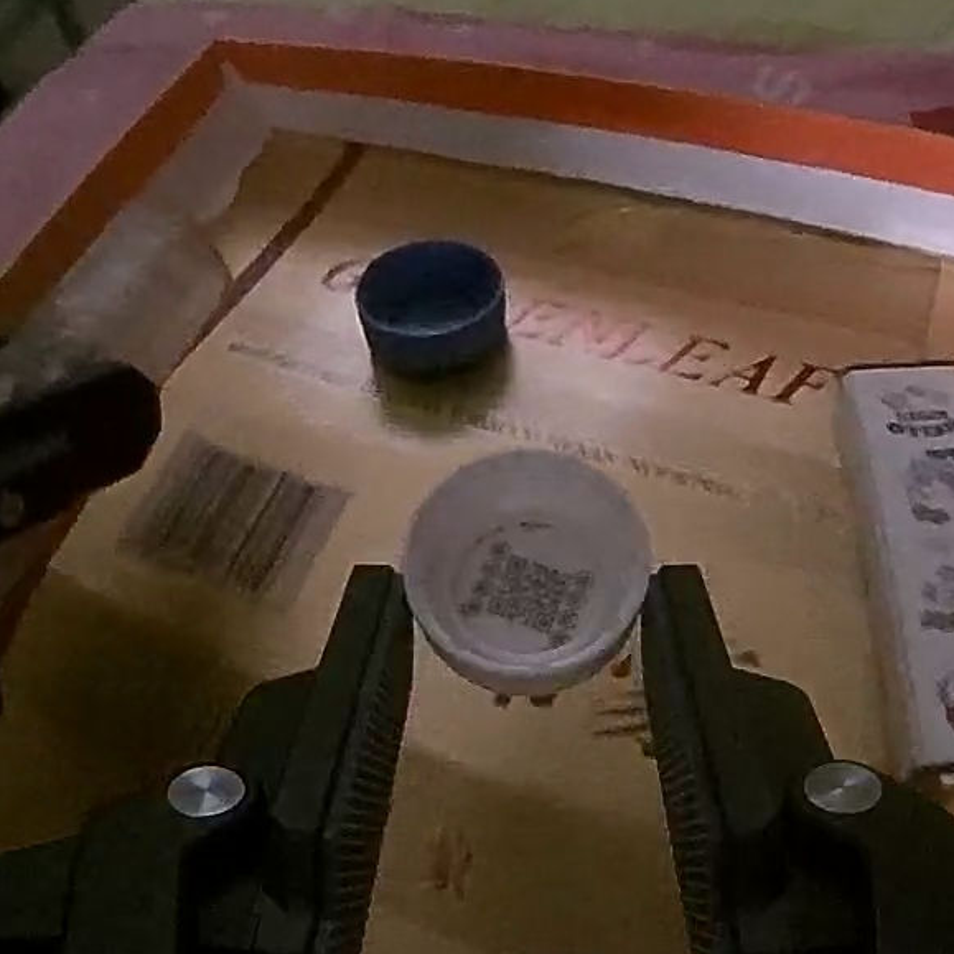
the blue cap located at <429, 300> - width = 29mm
depth order the white cap located at <529, 561> vs the blue cap located at <429, 300> - farther = the blue cap
